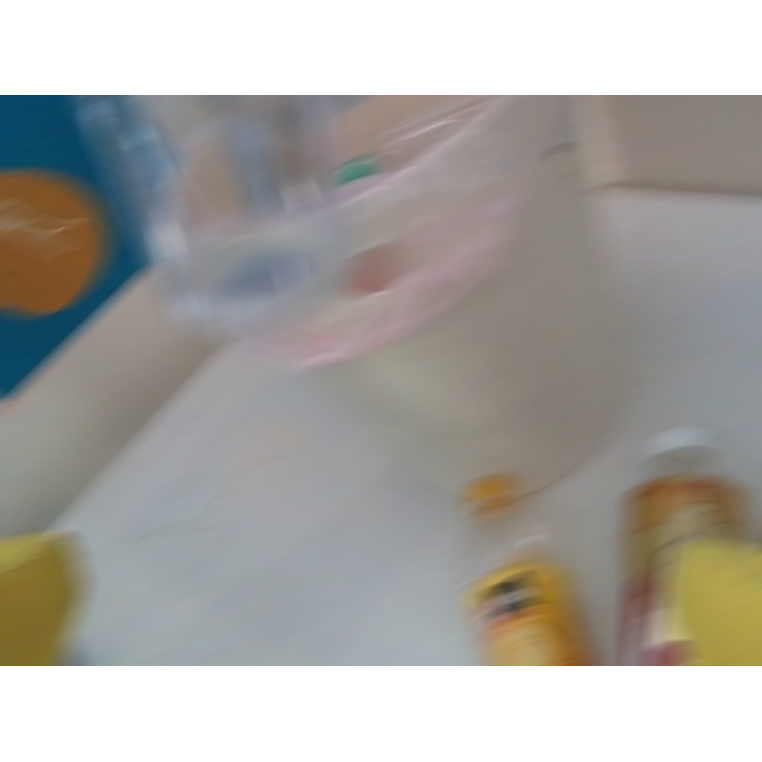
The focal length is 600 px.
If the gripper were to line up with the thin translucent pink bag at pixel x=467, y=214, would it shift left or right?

For alignment with the thin translucent pink bag at pixel x=467, y=214, the direction of travel is right.

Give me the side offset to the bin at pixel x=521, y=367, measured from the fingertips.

Measured left/right from the fingertips, the bin at pixel x=521, y=367 sits 0.089 m right.

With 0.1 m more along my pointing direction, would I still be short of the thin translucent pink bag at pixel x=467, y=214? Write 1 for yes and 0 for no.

1

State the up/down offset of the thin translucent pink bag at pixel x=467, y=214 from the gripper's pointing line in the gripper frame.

Viewed through the wrist-mounted camera, the thin translucent pink bag at pixel x=467, y=214 is displaced vertically from the gripper's boresight by 0.008 m up.

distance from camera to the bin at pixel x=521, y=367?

Relative to the camera, the bin at pixel x=521, y=367 sits at a depth of 0.356 m.

